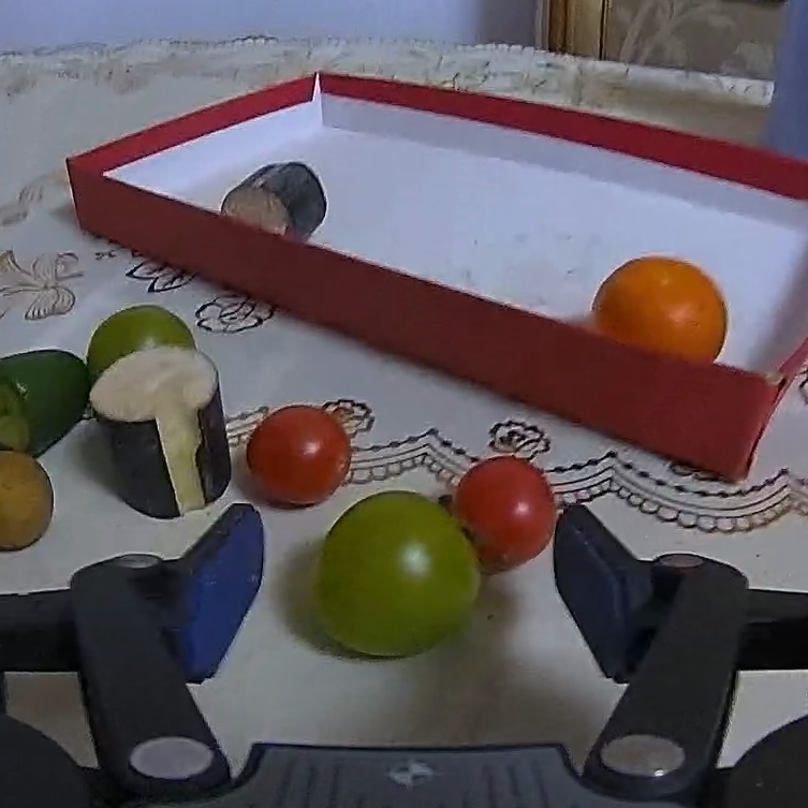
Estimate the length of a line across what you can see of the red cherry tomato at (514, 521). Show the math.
Physical span ~ 2.6 cm
Edge pixels: (480, 463), (535, 556)
Span in the image = sqrt((535 - 480)**2 + (556 - 463)**2) = 108 px
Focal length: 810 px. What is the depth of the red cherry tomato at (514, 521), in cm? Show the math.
Distance from the camera = focal length * physical span / span in the image = 810 * 2.6 / 108 = 19.5 cm
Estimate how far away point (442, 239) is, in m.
0.340
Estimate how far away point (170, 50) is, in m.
0.728
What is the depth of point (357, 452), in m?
0.225
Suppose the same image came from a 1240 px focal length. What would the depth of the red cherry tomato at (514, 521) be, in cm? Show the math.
Distance from the camera = focal length * physical span / span in the image = 1240 * 2.6 / 108 = 29.9 cm
